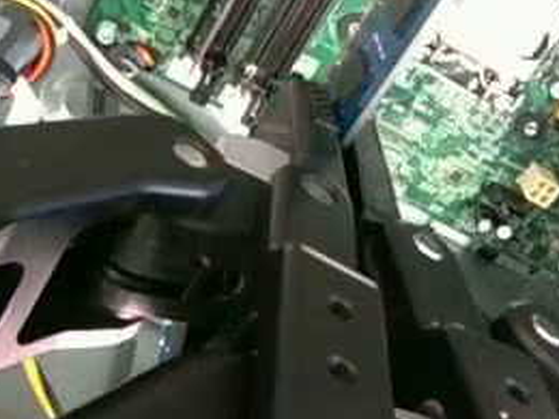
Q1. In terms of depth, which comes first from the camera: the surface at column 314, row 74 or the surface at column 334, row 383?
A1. the surface at column 334, row 383

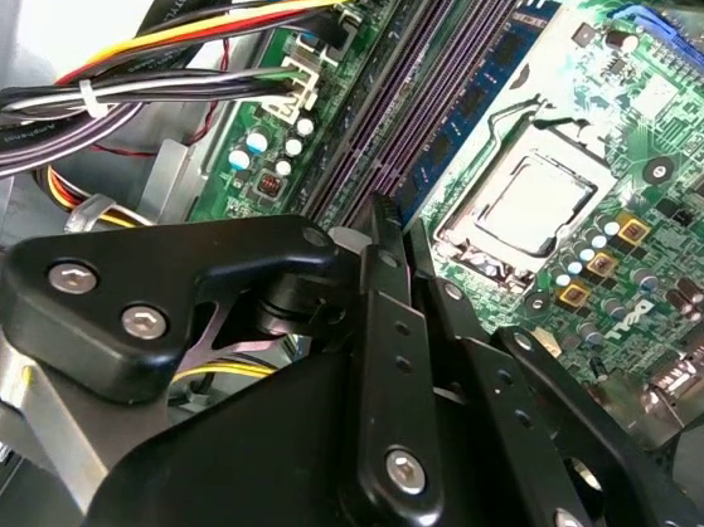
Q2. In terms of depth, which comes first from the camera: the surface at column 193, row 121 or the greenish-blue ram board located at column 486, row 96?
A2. the greenish-blue ram board located at column 486, row 96

